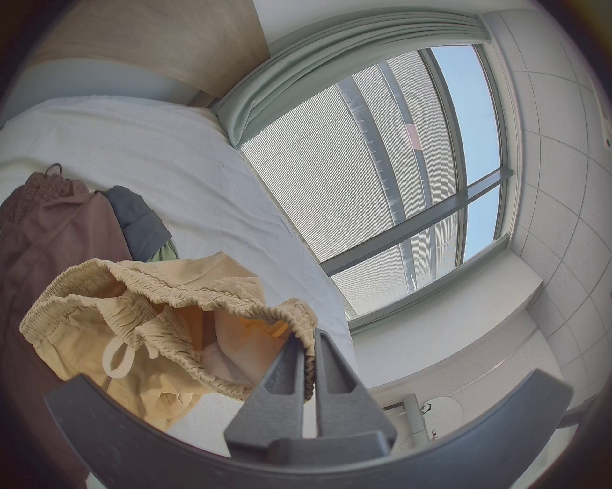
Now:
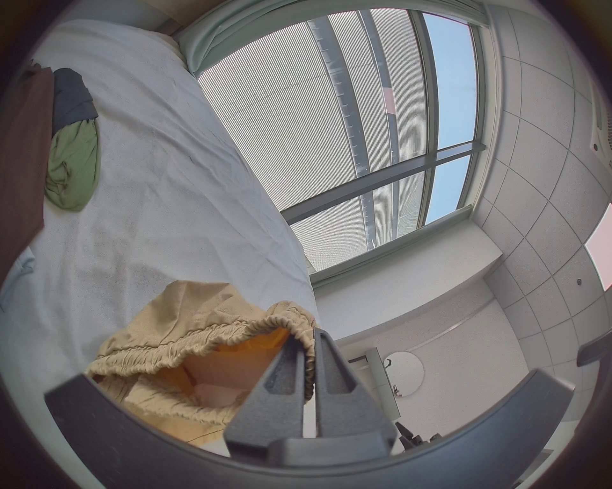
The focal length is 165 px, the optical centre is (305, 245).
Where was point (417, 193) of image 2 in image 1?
[452, 231]
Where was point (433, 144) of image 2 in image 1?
[462, 180]
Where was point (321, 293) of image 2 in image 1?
[361, 338]
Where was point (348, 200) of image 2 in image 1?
[385, 250]
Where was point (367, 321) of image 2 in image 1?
[406, 367]
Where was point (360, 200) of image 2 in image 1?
[397, 248]
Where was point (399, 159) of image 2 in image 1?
[431, 202]
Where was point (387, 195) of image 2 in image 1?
[424, 236]
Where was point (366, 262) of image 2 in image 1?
[405, 306]
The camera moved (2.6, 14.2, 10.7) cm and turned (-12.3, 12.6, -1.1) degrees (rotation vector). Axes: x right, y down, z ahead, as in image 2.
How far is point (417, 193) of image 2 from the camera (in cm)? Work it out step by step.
In image 1: (452, 231)
Lens distortion: too large to triangulate
Depth ≈ 167.2 cm
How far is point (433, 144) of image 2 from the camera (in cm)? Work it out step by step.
In image 1: (462, 180)
Lens distortion: too large to triangulate
Depth ≈ 123.3 cm
